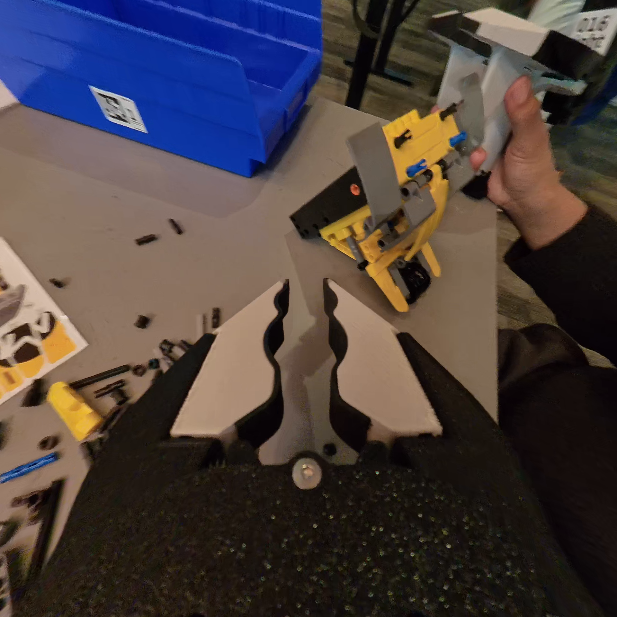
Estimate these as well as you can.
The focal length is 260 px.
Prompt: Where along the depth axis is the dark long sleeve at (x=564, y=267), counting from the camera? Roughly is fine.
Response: Around 28 centimetres

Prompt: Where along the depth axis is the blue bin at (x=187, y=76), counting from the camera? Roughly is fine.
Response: Around 20 centimetres

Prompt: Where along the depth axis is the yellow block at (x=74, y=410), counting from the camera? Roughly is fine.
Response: Around 16 centimetres

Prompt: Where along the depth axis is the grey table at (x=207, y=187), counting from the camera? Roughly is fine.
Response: Around 26 centimetres

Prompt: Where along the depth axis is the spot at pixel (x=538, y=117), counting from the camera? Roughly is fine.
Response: Around 23 centimetres

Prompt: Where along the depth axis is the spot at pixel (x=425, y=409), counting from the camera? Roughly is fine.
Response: Around 7 centimetres

